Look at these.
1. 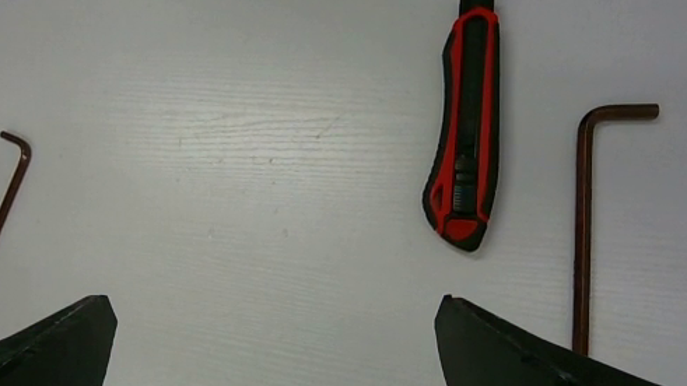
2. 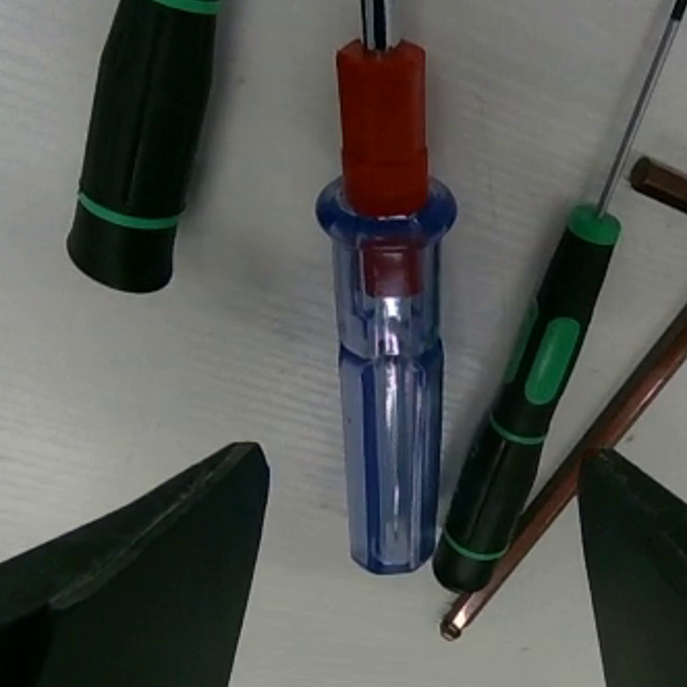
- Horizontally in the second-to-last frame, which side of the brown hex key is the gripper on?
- Right.
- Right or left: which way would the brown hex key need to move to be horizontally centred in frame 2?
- Left.
